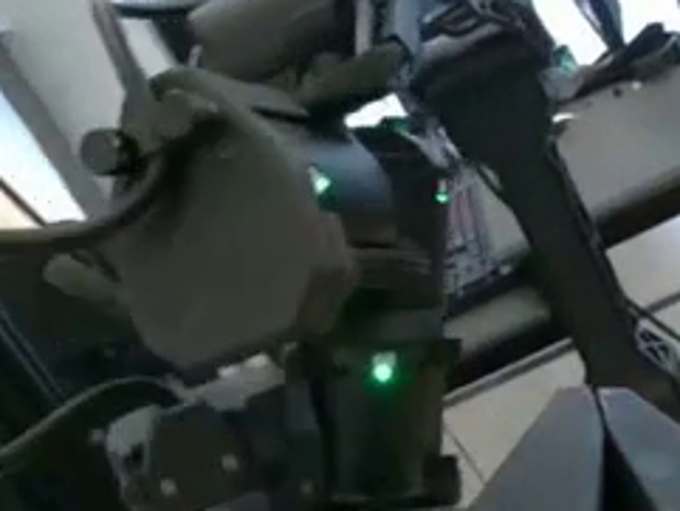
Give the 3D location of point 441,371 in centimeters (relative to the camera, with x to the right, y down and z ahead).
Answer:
(3.7, 4.1, 32.4)

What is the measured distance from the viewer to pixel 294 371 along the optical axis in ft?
1.03

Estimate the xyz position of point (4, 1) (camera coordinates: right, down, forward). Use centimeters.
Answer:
(-178.4, -138.6, 544.5)

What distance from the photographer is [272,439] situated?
0.31m

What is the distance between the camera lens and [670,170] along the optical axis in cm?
97.4

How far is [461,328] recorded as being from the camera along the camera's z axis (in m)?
1.09

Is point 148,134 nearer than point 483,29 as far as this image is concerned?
Yes

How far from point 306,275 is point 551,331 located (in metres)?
0.83

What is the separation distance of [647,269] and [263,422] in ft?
9.55

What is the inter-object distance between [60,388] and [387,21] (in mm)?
425

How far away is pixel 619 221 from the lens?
3.199 ft

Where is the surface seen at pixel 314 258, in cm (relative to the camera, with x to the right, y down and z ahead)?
(-0.5, 0.1, 24.8)

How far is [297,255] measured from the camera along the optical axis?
251mm

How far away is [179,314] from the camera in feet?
0.89

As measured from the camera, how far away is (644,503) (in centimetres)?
7.5

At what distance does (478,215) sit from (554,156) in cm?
67.2

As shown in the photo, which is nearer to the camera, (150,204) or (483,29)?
(150,204)

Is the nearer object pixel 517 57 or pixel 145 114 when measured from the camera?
pixel 145 114

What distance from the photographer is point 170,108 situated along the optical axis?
0.27 m

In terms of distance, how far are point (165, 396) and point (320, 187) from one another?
116 mm

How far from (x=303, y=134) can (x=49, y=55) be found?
18.286ft
